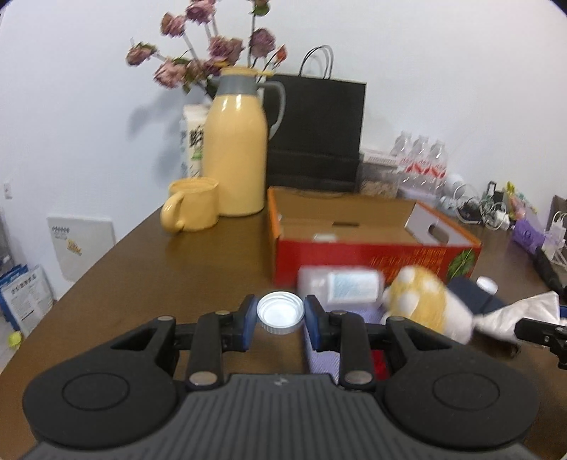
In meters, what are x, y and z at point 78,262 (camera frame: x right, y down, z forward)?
(-0.904, 0.117, 0.918)

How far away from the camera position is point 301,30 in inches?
22.95

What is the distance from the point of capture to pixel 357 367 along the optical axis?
0.213 ft

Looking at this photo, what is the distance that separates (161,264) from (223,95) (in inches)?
13.59

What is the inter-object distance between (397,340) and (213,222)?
44.5 centimetres

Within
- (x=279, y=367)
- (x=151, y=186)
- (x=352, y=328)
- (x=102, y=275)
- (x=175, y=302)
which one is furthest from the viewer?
(x=151, y=186)

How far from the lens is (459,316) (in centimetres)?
21.7

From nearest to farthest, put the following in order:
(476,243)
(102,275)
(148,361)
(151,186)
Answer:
(148,361), (102,275), (476,243), (151,186)

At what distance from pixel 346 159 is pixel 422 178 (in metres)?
0.268

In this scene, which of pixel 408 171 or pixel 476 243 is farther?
pixel 408 171

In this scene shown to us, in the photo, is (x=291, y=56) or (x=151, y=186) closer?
(x=291, y=56)

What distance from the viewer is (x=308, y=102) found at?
0.585 meters

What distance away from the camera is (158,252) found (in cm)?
38.4

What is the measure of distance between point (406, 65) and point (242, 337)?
841mm

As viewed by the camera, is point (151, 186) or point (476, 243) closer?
point (476, 243)

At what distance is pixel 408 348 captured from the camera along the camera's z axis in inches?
2.83

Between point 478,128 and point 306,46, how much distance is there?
62.5 cm

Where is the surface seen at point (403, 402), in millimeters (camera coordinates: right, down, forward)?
(28, 38, 47)

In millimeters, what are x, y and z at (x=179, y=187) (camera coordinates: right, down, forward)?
(-199, -94, 483)

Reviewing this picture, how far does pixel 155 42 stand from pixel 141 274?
0.746 meters

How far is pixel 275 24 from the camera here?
57.6cm

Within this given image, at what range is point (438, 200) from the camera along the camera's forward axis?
0.745 meters

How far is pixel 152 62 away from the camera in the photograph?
24.56 inches
